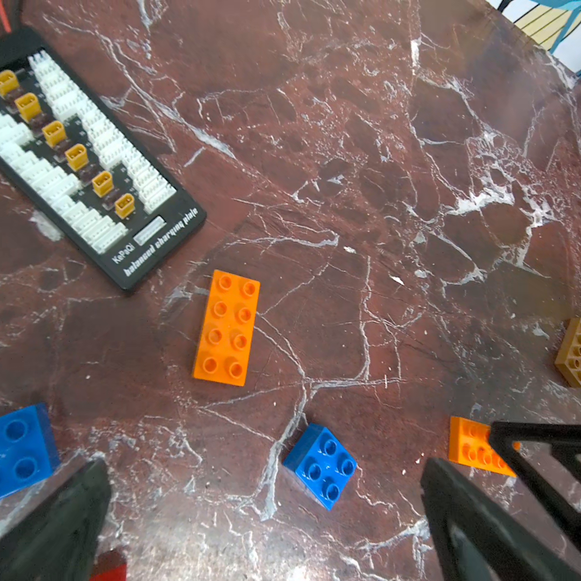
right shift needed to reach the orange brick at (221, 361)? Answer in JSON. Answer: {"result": false}
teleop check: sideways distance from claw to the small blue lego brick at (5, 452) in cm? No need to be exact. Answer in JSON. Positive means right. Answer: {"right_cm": -11}
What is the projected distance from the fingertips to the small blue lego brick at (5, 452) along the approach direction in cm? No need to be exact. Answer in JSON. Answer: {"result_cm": 3}
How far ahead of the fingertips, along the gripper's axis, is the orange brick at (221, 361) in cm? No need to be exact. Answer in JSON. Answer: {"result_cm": 9}
